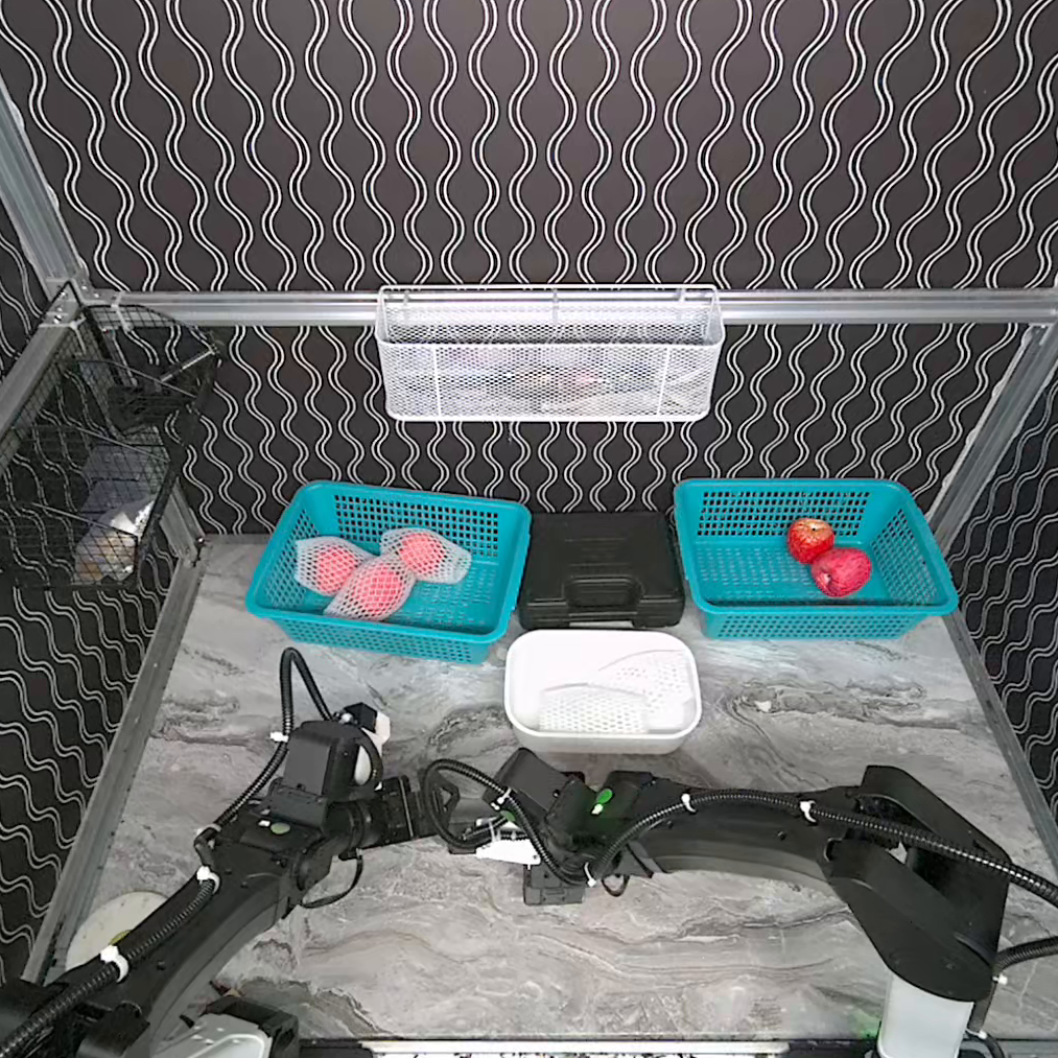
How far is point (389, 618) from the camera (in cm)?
111.1
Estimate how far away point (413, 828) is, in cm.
77.2
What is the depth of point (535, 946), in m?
0.848
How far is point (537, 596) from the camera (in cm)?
107.7
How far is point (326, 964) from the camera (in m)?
0.843
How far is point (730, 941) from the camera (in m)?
0.852
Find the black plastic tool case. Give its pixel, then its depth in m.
(584, 570), 1.114 m
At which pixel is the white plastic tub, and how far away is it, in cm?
(574, 690), 98.3 cm
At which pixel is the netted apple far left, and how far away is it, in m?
(324, 561), 1.099 m
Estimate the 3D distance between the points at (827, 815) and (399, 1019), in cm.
51.6
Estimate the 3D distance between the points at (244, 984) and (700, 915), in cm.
49.7
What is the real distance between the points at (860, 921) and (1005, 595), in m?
0.798
